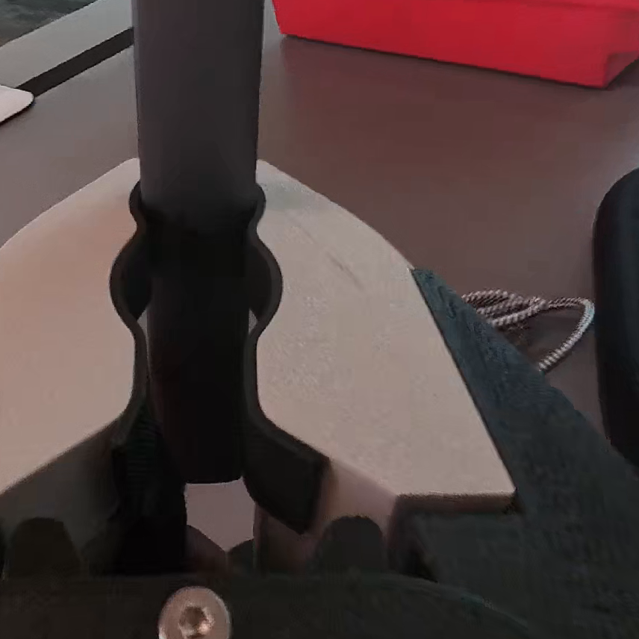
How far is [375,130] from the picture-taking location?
372 mm

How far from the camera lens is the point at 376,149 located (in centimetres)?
35.6

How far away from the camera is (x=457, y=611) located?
59mm

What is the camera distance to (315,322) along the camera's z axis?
0.093 m

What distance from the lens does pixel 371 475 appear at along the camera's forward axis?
0.074m

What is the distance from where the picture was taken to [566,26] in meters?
0.352
